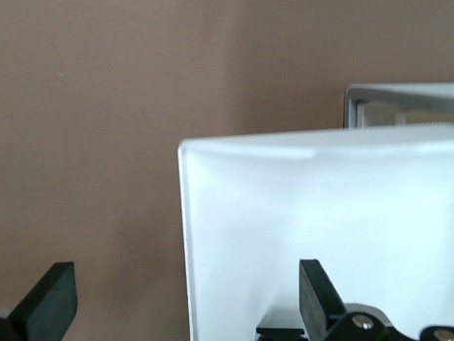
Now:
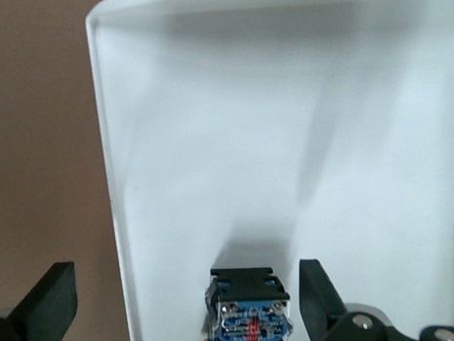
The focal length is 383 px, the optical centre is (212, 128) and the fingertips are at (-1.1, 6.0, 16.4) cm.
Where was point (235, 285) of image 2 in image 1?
out of view
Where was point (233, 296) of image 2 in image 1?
out of view
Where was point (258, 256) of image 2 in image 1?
[294, 320]
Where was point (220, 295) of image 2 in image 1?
out of view
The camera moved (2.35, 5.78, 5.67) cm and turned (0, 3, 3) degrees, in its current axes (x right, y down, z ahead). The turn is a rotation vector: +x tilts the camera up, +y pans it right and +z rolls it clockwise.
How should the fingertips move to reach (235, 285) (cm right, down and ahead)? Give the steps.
Match in image 1: out of view, so can't triangulate
Estimated depth: about 17.8 cm
Right of the camera = (x - centre x) * depth / focal length = (235 - 212) * 17.8 / 383 = 1.1 cm
Down from the camera = (y - centre y) * depth / focal length = (285 - 128) * 17.8 / 383 = 7.3 cm
From the fingertips = (right, down, depth) - fingertips = (1.1, 7.3, 17.8) - (-1.1, 6.0, 16.4) = (2.2, 1.3, 1.4) cm
Between the fingers? maybe
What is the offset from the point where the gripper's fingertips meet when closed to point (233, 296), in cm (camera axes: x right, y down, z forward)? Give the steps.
Match in image 1: out of view, so can't triangulate
Estimated depth: about 17.0 cm
Right of the camera = (x - centre x) * depth / focal length = (233 - 212) * 17.0 / 383 = 0.9 cm
Down from the camera = (y - centre y) * depth / focal length = (296 - 128) * 17.0 / 383 = 7.5 cm
From the fingertips = (right, down, depth) - fingertips = (0.9, 7.5, 17.0) - (-1.1, 6.0, 16.4) = (2.0, 1.5, 0.6) cm
Between the fingers? maybe
